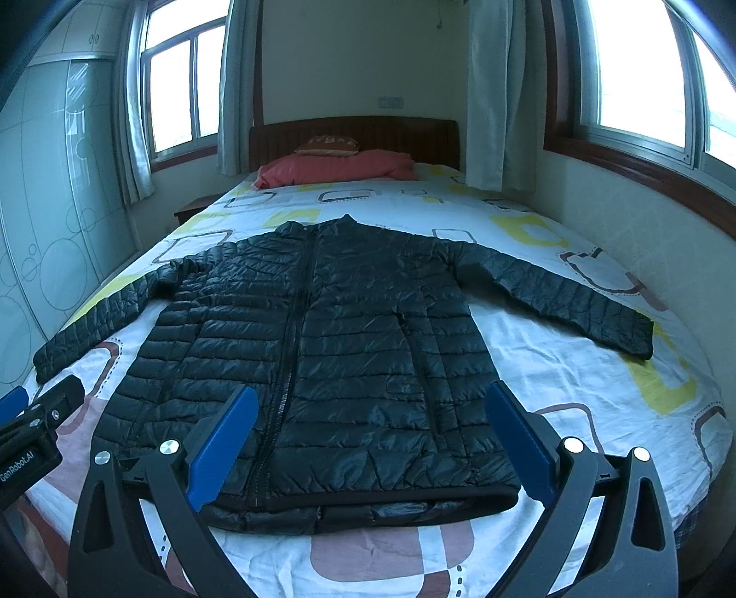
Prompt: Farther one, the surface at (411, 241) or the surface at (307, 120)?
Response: the surface at (307, 120)

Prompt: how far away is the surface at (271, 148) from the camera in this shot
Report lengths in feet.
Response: 5.2 ft

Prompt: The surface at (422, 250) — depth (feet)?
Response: 1.8 ft

